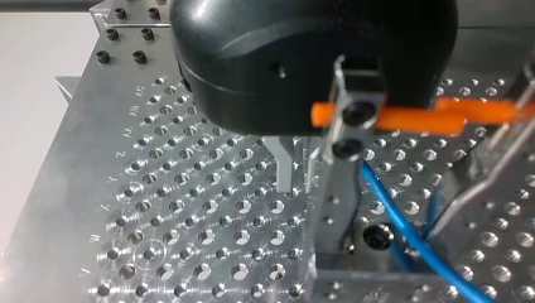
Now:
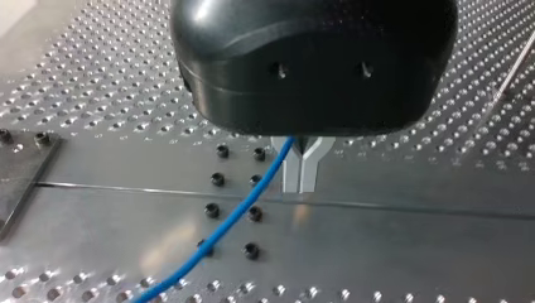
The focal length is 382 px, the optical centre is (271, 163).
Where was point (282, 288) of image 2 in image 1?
[474, 81]
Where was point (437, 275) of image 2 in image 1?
out of view
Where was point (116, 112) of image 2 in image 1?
out of view
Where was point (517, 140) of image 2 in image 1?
out of view
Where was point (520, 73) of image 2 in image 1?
out of view
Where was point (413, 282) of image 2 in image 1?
out of view
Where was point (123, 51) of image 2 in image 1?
out of view
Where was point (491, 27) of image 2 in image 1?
out of view
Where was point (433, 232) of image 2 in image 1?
out of view
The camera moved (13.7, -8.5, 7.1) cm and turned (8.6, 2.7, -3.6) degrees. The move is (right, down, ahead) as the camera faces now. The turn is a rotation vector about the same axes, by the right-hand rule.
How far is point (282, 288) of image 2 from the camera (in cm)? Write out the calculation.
In image 1: (474, 81)
Lens distortion: small
With the camera's turn undone = (474, 81) rotated by (-8.6, -2.7, 3.6) degrees = (451, 152)
Disparity in x = 451 - 282 = 169 px
Pixels from centre = 451 - 271 = 180 px
Depth = (focal length * move right - pixels from centre * move ahead) / disparity = (382 * 13.7 - 180 * 7.1) / 169 = (5233.4 - 1278) / 169 = 3955.4 / 169 = 23.4 cm
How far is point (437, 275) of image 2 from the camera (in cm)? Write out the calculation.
In image 1: out of view, so can't triangulate
Depth by eye ~ 25.0 cm
